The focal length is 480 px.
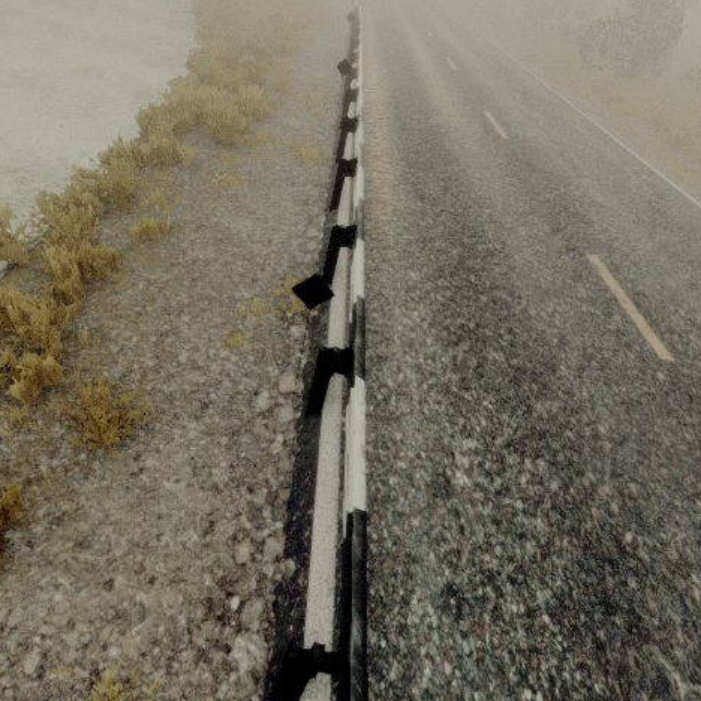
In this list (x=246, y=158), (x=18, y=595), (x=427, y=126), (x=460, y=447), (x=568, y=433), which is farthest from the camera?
(x=427, y=126)

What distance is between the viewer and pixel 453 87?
1430cm

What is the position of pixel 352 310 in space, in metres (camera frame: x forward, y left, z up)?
(4.25, 0.00, 0.36)

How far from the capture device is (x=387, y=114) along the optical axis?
11.2m

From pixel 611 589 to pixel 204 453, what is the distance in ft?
9.89

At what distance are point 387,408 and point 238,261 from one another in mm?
2837

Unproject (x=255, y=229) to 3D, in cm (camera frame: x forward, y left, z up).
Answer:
(654, 135, 171)

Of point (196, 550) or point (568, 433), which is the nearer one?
point (196, 550)

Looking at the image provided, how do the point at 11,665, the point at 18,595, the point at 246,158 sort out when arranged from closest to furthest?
the point at 11,665, the point at 18,595, the point at 246,158

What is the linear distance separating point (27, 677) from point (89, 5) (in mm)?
24976

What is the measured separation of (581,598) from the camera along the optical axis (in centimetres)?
342

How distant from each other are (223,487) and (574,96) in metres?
19.8

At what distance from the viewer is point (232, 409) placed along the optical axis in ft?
13.8

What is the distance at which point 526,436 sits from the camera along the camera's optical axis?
4376 mm

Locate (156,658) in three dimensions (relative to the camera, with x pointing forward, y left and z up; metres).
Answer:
(2.81, 1.13, -1.77)

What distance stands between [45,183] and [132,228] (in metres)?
3.03

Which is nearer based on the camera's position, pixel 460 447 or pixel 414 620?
pixel 414 620

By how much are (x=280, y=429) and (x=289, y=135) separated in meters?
7.54

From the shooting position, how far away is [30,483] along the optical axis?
3.34 m

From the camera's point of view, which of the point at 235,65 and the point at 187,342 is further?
the point at 235,65

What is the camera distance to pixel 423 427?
13.9 feet

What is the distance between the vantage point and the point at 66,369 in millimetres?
4123

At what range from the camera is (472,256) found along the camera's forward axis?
260 inches
